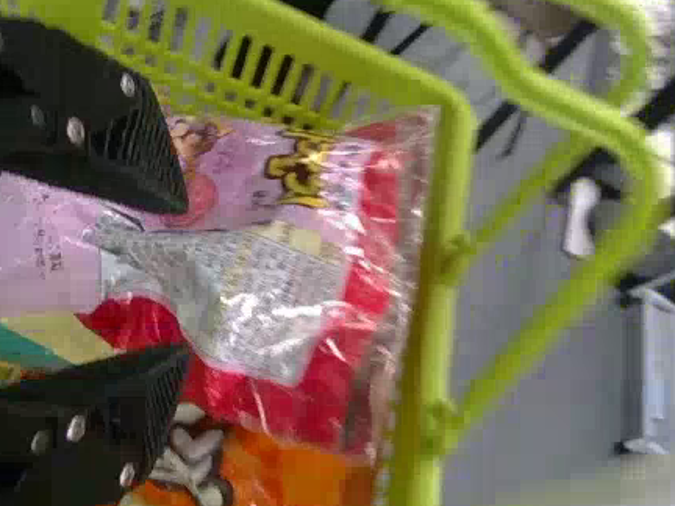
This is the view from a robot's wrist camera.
Seen from the camera, of the spot at (463, 314) and the spot at (605, 78) the further one is the spot at (605, 78).
As the crow flies, the spot at (463, 314) to the spot at (589, 399) is 0.44 m.
Comparing the spot at (589, 399) with the spot at (64, 445), the object at greater depth is the spot at (589, 399).
The spot at (500, 484) is at a depth of 1.39 m.
